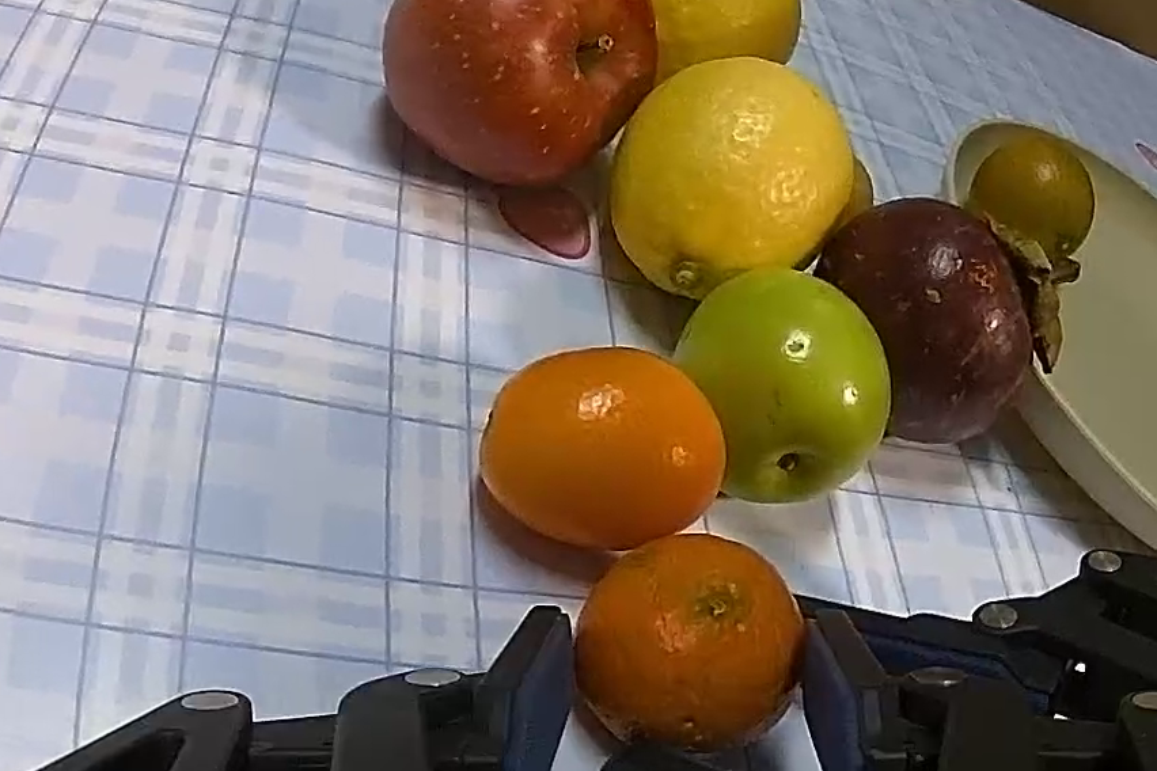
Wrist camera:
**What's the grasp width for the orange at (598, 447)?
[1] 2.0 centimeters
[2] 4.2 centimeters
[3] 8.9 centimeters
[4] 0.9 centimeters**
2

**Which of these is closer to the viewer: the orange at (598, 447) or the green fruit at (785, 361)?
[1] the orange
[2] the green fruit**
1

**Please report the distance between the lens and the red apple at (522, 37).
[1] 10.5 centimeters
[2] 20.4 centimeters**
2

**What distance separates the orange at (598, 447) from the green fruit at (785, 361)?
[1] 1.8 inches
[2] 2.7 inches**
1

